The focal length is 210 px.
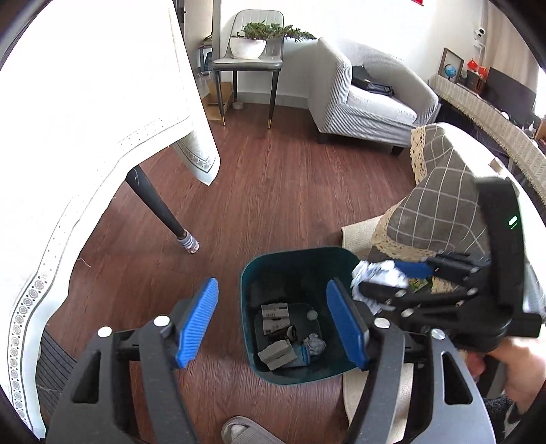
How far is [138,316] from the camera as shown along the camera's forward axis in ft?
1.66

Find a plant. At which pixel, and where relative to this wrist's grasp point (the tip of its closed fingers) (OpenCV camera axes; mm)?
(248, 57), offset (-135, -1041, 823)

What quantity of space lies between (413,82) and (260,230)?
1.27 meters

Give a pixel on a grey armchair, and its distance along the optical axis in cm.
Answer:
[369,102], 84.6 cm

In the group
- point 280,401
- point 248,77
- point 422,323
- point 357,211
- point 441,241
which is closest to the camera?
point 422,323

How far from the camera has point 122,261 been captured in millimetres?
606

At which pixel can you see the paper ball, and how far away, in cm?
[371,273], 18.0 cm

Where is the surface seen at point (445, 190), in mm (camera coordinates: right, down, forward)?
(248, -52, 220)

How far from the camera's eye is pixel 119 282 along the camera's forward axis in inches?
21.90

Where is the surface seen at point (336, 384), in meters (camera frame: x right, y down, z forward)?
(0.178, 0.434, 0.434)

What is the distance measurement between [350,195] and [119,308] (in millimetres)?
1002

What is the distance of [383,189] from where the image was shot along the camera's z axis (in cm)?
93.9

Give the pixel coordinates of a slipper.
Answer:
(246,430)

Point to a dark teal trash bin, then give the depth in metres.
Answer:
[250, 273], 0.363 metres

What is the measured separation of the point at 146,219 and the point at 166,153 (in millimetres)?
471

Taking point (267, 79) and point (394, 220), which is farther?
point (267, 79)

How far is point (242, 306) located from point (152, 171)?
0.91 meters

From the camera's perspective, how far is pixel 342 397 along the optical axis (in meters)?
0.41

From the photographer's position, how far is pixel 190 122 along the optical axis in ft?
0.99

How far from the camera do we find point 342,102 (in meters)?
0.86

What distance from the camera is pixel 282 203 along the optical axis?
2.696 feet

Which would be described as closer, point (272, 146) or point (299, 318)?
point (299, 318)
